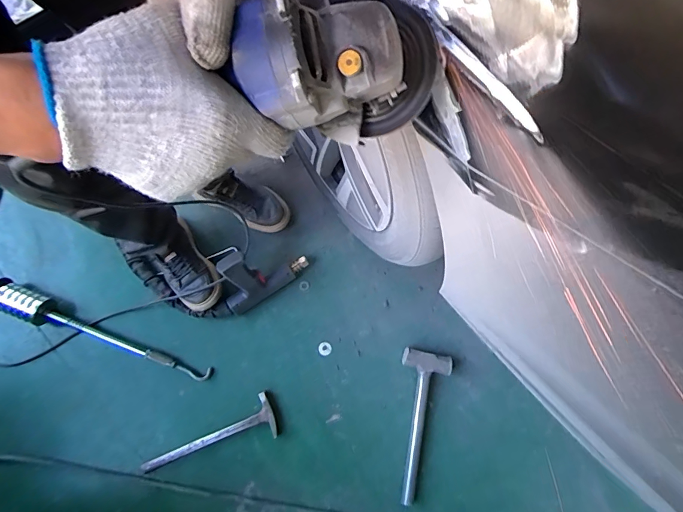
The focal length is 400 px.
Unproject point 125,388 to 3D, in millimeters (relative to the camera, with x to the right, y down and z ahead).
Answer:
(-516, 316, 949)

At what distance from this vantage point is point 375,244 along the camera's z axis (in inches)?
31.90

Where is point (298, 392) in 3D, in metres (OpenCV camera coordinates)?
(-0.097, 0.307, 0.896)

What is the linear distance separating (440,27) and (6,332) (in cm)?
107.1

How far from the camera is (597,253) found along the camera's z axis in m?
0.286

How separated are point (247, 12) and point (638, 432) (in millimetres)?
515

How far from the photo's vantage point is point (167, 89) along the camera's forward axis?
211 mm

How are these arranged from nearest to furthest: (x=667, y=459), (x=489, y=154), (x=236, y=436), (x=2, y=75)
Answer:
1. (x=2, y=75)
2. (x=489, y=154)
3. (x=667, y=459)
4. (x=236, y=436)

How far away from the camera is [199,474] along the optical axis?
866mm

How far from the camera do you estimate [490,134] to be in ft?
0.954

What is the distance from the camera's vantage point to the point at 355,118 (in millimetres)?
295

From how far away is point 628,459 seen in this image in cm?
47.0

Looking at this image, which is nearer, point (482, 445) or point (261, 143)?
point (261, 143)

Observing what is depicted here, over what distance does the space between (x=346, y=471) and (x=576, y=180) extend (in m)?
0.798

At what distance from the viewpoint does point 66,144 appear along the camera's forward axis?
208mm

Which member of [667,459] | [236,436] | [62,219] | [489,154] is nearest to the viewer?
[489,154]

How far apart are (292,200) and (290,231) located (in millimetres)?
86

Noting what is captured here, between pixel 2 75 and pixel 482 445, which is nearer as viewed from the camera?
pixel 2 75

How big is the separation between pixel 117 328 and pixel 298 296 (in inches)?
16.57

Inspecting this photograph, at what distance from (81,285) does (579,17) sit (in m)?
1.086

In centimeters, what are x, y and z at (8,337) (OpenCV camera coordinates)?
(-73.9, 18.0, 88.3)

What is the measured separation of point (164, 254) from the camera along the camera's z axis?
34.77 inches
